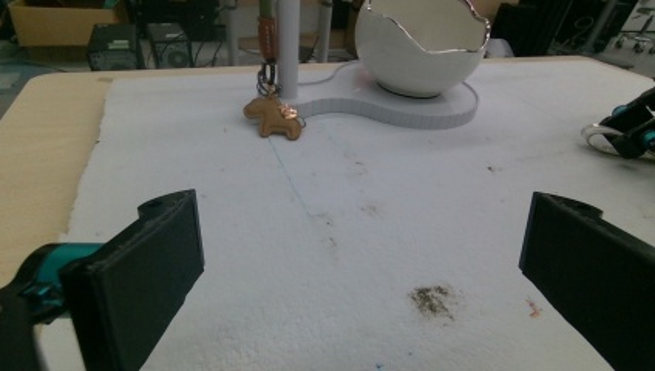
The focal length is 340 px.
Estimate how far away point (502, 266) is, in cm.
20.0
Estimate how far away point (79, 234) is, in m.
0.19
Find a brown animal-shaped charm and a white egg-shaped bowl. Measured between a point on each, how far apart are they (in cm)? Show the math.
Brown animal-shaped charm: pixel (275, 115), depth ≈ 29.9 cm
White egg-shaped bowl: pixel (399, 53), depth ≈ 31.4 cm
Offset in the image plane ≈ 12.9 cm
Depth offset = 31.4 − 29.9 = 1.5 cm
Distance = √(offset in the image plane² + depth offset²) = √(12.9² + 1.5²) = 13.0 cm
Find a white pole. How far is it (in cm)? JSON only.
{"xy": [288, 20], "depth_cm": 28.4}
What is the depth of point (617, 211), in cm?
25.7
